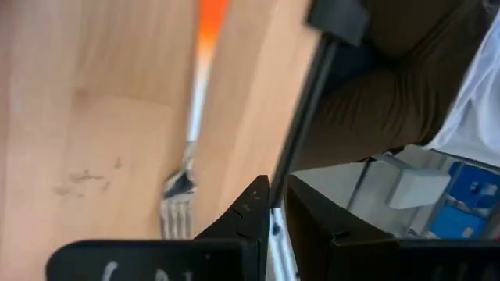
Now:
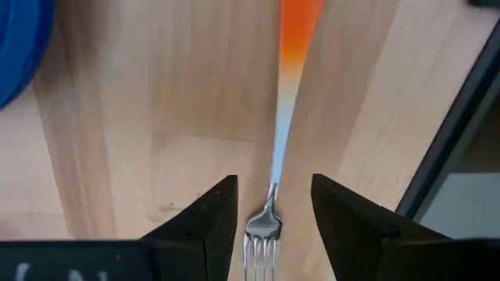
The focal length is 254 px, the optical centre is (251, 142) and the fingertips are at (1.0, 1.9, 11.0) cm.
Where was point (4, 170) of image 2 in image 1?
out of view
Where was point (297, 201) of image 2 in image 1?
[208, 161]
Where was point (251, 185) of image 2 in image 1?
[169, 148]
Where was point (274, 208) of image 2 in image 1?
[191, 170]
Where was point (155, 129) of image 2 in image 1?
[78, 86]
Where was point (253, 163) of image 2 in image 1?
[171, 126]
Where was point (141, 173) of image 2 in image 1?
[54, 136]
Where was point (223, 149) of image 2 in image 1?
[144, 112]
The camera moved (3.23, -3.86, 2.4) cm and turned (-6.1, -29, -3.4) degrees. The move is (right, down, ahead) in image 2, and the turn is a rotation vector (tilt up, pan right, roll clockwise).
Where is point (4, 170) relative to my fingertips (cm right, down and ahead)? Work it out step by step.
Match in image 1: out of view, so can't triangulate
Estimated depth ≈ 12.4 cm
Right of the camera ≈ -12.3 cm
Down from the camera ≈ 1.4 cm
From the fingertips = (right, down, depth) − fingertips = (-12.3, 1.4, 12.4) − (1.0, 1.9, 11.0) = (-13.3, -0.5, 1.4) cm
Between the fingers? no
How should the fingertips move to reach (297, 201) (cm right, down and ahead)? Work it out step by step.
Match in image 1: (208, 161)
Lens distortion: small
Corrected for the turn = (208, 161) rotated by (6.1, 29, 3.4) degrees = (340, 135)
Disparity in y = 135 − 201 = -66 px
Pixels from centre = 135 − 142 = -7 px
Depth = (focal length × move down − pixels from centre × move ahead) / disparity = (254 × (-3.86) − (-7) × 2.4) / (-66) = (-980.44 − (-16.8)) / (-66) = -963.64 / (-66) = 14.6 cm
Right of the camera = (x − centre x) × depth / focal length = (297 − 251) × 14.6 / 254 = 2.6 cm
Down from the camera = (y − centre y) × depth / focal length = (201 − 142) × 14.6 / 254 = 3.4 cm
From the fingertips = (right, down, depth) − fingertips = (2.6, 3.4, 14.6) − (1.0, 1.9, 11.0) = (1.6, 1.5, 3.6) cm
Between the fingers? no
